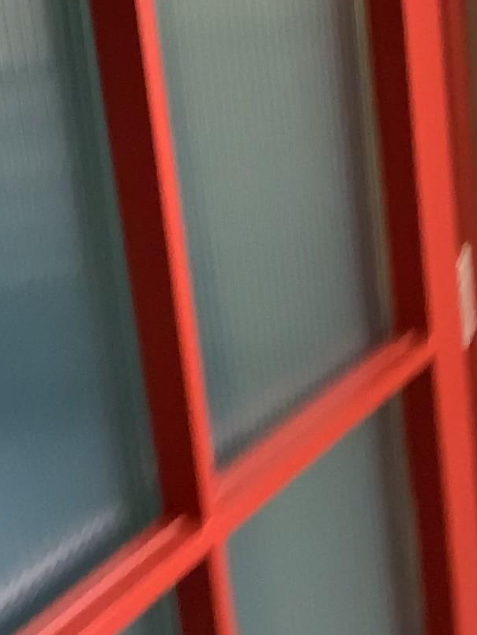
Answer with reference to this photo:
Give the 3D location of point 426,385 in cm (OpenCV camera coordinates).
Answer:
(17, 6, 122)

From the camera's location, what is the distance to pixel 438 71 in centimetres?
122

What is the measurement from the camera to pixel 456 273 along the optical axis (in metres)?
1.27

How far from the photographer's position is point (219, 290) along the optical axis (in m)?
1.34

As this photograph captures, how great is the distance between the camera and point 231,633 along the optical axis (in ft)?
3.09

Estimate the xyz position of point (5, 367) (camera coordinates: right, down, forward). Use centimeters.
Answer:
(-14, 3, 77)

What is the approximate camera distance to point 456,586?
1307 mm

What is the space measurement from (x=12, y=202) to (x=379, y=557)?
0.70m

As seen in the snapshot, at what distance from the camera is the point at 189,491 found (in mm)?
869

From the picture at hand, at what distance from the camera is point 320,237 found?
4.65 ft

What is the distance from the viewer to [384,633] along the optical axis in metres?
1.35

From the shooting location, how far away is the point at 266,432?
1021 millimetres

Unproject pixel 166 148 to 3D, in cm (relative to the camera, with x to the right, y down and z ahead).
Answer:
(-5, -11, 84)
